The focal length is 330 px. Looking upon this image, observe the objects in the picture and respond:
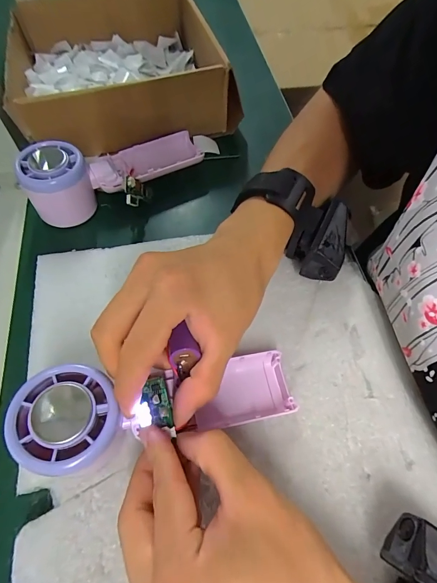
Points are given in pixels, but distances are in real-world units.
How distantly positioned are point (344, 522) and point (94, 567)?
0.481 feet

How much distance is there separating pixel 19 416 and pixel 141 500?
7.6 centimetres

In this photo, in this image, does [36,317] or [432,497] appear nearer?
[432,497]

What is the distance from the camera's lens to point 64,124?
32.0 cm

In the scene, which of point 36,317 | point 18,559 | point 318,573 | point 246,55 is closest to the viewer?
point 318,573

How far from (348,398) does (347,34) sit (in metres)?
0.775

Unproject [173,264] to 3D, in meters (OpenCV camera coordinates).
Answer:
(-0.025, -0.015, 0.179)

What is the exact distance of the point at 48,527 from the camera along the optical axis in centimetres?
19.3

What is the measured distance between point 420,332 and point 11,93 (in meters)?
0.405

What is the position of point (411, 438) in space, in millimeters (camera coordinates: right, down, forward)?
(126, 96, 217)

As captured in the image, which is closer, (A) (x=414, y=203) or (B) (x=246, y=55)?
(A) (x=414, y=203)

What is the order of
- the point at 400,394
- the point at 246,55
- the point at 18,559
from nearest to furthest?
1. the point at 18,559
2. the point at 400,394
3. the point at 246,55

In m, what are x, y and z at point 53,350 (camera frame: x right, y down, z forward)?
(-0.125, 0.045, 0.252)

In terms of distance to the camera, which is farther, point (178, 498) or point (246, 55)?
point (246, 55)

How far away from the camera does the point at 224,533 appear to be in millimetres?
136

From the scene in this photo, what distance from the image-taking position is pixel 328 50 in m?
0.689

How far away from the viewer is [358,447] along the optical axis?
0.214 m

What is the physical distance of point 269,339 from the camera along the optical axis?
0.254 m

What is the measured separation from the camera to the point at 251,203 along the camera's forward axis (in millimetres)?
247

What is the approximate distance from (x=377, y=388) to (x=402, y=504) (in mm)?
68

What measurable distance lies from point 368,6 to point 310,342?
782 millimetres

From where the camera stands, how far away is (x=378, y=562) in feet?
0.616

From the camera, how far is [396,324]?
22.6 cm
